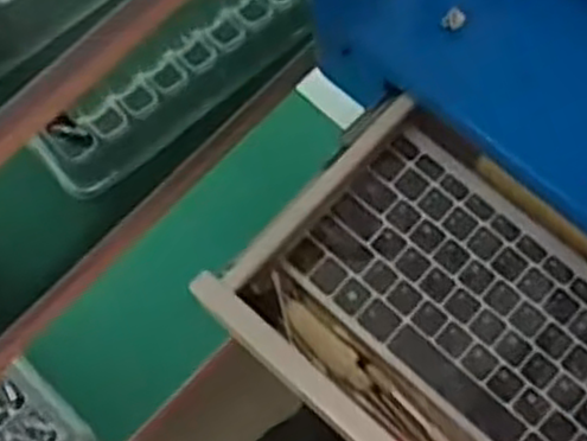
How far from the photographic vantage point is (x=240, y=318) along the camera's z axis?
0.48 meters

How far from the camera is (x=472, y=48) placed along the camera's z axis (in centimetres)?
51.0

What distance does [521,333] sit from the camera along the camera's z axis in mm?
491

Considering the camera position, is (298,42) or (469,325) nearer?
(469,325)

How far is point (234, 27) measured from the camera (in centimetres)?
58.0

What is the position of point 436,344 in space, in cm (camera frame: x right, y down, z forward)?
(8.2, 7.1, 49.7)

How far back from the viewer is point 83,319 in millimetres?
906

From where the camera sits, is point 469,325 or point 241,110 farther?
point 241,110

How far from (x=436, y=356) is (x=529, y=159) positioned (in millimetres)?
122

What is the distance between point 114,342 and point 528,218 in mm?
536

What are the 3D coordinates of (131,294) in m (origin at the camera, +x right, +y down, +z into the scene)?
(-0.167, 0.077, 0.906)

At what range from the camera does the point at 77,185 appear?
566mm

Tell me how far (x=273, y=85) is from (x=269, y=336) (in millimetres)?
199

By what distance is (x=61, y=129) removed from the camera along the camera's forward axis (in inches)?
21.92

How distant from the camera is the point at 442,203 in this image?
517 mm

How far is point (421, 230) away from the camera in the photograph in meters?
0.52

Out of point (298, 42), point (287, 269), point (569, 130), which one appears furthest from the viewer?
point (298, 42)

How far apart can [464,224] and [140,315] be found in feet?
1.58

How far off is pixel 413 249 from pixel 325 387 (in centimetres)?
10.2

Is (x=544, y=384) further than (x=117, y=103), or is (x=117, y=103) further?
(x=117, y=103)

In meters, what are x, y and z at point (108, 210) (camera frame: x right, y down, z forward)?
(-0.120, -0.006, 0.575)

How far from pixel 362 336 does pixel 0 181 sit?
0.25 m

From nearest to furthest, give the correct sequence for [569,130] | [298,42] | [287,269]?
[569,130]
[287,269]
[298,42]
